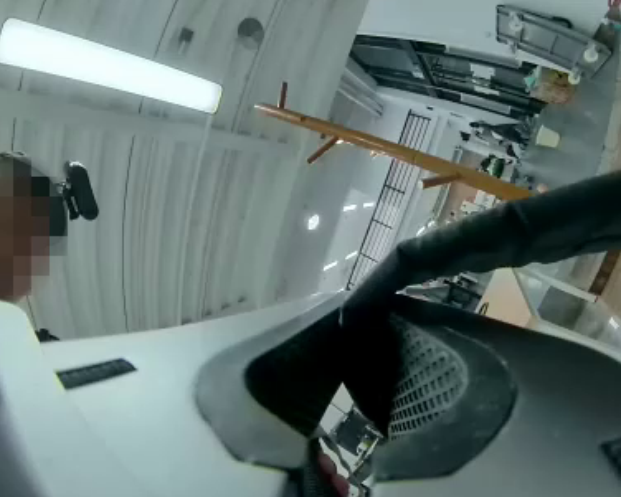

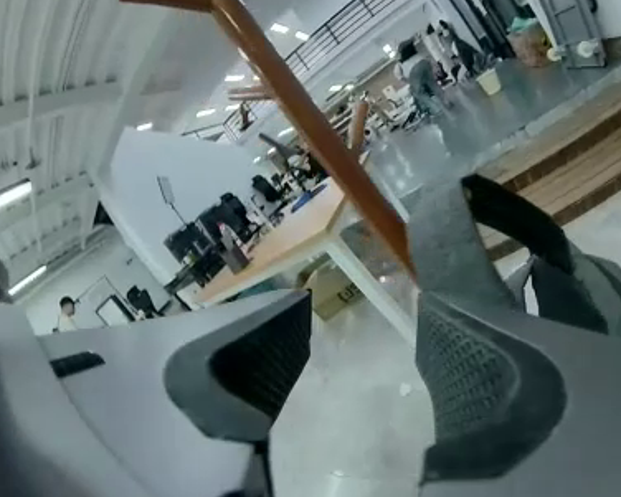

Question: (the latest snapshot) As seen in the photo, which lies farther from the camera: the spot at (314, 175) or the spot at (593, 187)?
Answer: the spot at (314, 175)

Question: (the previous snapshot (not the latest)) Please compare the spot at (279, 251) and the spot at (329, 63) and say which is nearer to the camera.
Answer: the spot at (329, 63)

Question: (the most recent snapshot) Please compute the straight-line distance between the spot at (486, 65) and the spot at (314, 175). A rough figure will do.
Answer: approximately 4.5 m

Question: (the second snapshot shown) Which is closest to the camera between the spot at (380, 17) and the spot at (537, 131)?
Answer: the spot at (537, 131)

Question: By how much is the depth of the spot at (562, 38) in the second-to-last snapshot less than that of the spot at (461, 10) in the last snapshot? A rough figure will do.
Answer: 2.0 m

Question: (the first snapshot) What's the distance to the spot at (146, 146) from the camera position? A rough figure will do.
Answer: approximately 1.5 m

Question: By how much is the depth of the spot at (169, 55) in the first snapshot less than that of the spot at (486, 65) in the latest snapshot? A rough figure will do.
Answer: 2.0 m

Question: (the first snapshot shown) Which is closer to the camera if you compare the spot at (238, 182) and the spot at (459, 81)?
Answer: the spot at (238, 182)

